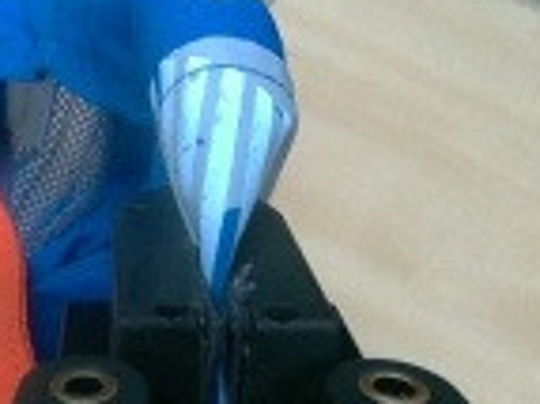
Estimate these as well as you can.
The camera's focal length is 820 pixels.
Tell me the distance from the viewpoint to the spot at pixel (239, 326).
0.083 meters.
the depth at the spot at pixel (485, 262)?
Roughly 0.304 meters from the viewpoint.
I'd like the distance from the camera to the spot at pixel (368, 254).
Depth: 0.291 meters.
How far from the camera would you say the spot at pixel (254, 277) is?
It's roughly 0.088 meters from the lens.
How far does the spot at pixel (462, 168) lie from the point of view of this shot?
About 0.332 meters from the camera.
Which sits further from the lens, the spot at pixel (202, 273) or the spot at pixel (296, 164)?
The spot at pixel (296, 164), it's more distant.
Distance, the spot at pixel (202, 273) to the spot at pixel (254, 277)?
Estimated: 0.006 meters.
